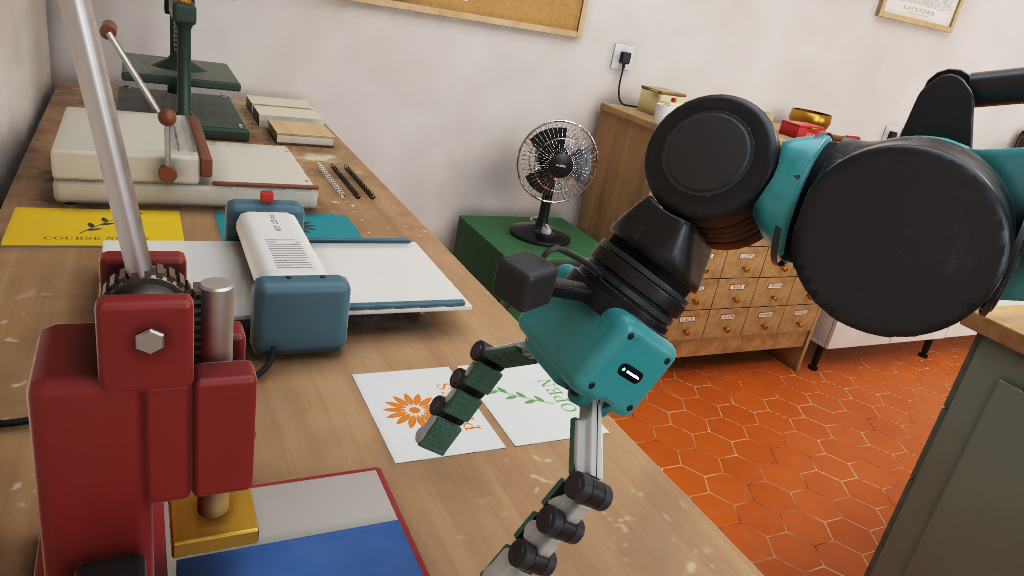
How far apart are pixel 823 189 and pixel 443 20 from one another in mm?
2032

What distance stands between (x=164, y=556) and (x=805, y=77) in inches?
118.90

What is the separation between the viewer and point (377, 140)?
2.252 m

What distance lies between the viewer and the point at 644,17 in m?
2.483

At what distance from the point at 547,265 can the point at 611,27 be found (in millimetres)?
2281

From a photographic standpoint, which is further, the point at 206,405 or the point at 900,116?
the point at 900,116

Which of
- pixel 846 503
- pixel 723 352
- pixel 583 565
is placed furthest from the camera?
pixel 723 352

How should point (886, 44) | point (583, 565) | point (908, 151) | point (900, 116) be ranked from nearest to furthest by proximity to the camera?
1. point (908, 151)
2. point (583, 565)
3. point (886, 44)
4. point (900, 116)

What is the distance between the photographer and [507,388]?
783mm

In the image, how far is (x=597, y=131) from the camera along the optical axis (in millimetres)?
2565

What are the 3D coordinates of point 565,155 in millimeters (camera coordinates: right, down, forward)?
(166, -410, 2209)

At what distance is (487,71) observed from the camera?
2315 millimetres

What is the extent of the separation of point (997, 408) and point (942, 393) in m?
2.073

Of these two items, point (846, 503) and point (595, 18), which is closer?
point (846, 503)

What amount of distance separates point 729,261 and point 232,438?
2.425 metres

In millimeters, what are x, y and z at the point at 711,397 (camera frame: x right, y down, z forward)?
(763, 419, 2728)

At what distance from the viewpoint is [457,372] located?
1.604ft

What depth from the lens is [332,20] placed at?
2.048 metres

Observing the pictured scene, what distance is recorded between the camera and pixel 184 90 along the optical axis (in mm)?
1477

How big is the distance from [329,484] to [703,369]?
2.559 metres

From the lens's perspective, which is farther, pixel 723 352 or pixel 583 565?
pixel 723 352

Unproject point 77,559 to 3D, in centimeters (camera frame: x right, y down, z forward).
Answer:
(-22.7, 14.2, 37.3)

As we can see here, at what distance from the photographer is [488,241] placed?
226.3cm
